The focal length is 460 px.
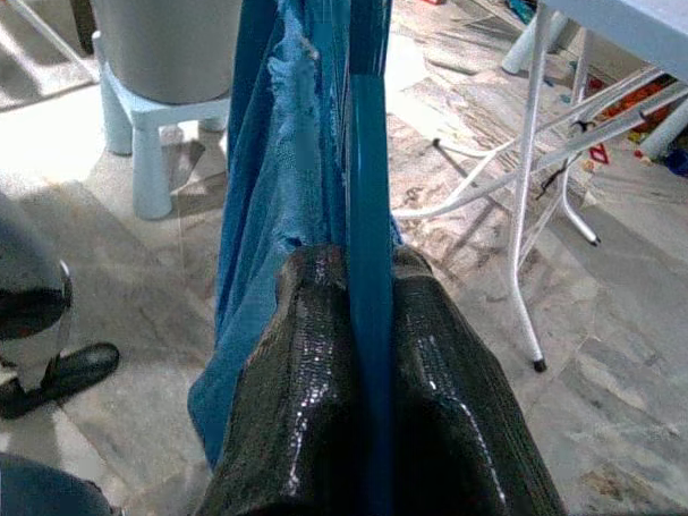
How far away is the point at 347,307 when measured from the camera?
67 millimetres

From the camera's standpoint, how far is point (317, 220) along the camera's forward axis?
0.115 m

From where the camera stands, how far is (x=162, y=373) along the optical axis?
2.894ft

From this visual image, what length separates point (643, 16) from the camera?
0.538 meters

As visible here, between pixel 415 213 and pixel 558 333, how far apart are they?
0.466 meters

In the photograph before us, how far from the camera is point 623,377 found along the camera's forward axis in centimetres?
111.5

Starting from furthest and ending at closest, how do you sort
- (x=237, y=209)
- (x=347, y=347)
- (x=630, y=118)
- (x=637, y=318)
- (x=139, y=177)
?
(x=637, y=318) → (x=139, y=177) → (x=630, y=118) → (x=237, y=209) → (x=347, y=347)

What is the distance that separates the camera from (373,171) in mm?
74

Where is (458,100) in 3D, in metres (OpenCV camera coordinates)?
(0.423, -0.583, 1.695)

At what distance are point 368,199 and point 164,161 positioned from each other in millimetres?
1046

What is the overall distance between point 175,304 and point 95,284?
165 mm

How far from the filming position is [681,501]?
96.1cm

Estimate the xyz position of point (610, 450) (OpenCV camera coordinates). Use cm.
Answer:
(57.5, 41.6, 98.8)

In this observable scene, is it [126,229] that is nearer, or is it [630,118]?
[630,118]

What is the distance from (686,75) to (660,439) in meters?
0.854

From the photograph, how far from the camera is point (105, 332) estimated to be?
90.2 cm

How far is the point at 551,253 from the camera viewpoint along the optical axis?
1.317 meters

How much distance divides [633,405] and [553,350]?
21.2 centimetres

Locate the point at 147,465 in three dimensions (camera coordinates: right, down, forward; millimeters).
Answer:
(-334, 353, 788)

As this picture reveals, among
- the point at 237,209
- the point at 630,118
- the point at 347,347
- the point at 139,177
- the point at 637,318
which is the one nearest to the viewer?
the point at 347,347

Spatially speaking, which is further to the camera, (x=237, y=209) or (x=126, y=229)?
(x=126, y=229)

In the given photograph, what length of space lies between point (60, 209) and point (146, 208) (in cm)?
18.7

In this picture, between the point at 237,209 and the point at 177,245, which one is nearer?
the point at 237,209
